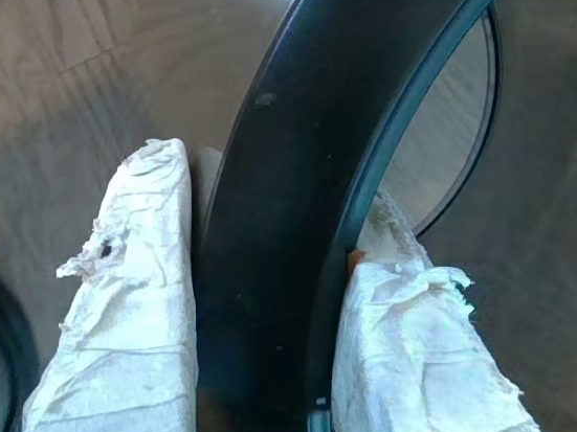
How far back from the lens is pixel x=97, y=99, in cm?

48.0 centimeters

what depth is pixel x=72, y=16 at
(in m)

0.462 meters

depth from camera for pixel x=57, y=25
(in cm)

46.1 centimeters

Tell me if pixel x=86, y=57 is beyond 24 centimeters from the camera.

yes

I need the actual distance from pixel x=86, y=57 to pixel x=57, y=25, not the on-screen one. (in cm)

3.0 centimeters

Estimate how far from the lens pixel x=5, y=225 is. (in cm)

48.2 centimeters

